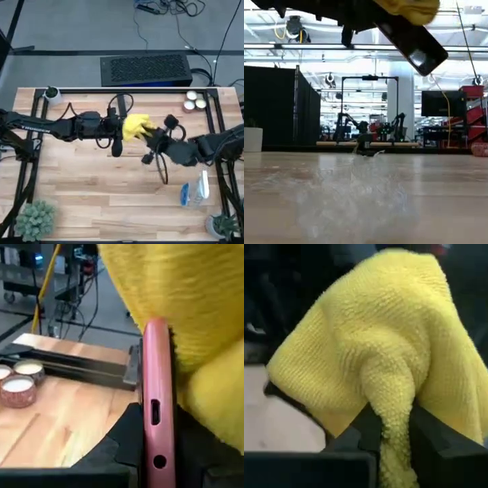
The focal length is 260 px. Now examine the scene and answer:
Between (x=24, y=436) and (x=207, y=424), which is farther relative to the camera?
(x=24, y=436)

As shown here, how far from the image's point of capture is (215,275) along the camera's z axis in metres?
0.078

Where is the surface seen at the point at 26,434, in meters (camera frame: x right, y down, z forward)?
(-0.160, 0.116, 0.435)

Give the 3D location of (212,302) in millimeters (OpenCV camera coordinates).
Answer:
(29, -20, 81)

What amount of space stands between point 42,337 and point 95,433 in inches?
16.18

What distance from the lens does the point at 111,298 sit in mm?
3698

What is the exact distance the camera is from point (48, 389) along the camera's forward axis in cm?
54.7

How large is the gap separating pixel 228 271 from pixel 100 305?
3.433 m

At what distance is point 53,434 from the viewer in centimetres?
44.0

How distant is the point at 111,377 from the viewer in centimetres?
58.5

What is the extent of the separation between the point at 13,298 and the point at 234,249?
3.750 m

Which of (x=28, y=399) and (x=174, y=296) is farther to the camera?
(x=28, y=399)

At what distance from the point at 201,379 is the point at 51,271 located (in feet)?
3.470

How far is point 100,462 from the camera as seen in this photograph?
6.0cm

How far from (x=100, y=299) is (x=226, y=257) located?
363.6 centimetres

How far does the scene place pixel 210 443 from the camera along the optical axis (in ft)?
0.230

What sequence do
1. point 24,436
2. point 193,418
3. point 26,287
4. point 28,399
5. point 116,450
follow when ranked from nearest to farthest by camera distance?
point 116,450 → point 193,418 → point 24,436 → point 28,399 → point 26,287

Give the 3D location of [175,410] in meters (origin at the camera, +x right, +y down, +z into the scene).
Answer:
(0.017, 0.014, 0.082)

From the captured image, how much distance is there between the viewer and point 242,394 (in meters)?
0.074

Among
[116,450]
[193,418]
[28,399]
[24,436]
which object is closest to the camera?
[116,450]

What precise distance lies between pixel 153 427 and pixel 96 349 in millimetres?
650

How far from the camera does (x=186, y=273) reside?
81 millimetres

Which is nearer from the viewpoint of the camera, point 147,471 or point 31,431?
point 147,471
